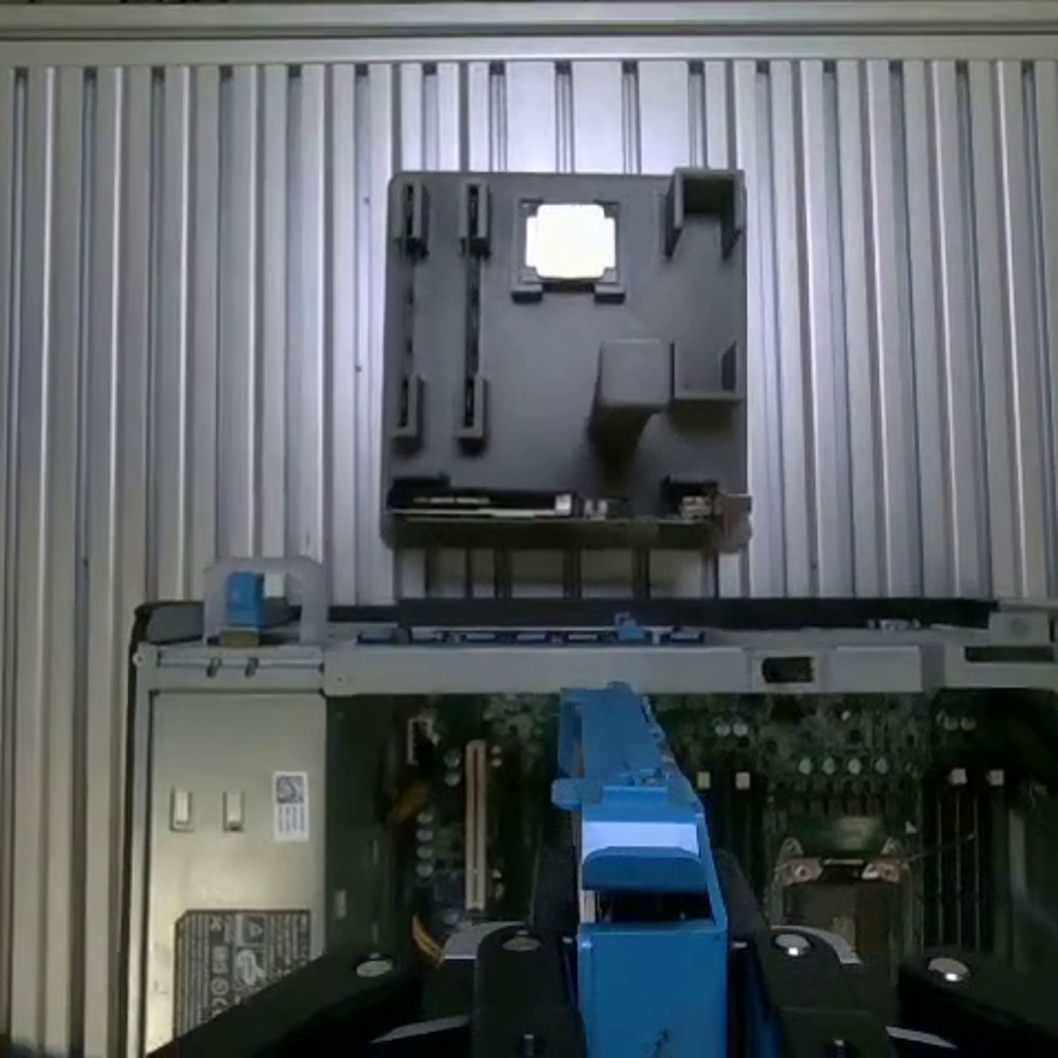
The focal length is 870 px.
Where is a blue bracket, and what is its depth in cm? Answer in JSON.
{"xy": [649, 975], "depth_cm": 11.3}
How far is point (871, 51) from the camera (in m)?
0.514
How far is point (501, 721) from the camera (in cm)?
46.9
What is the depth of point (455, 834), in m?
0.464
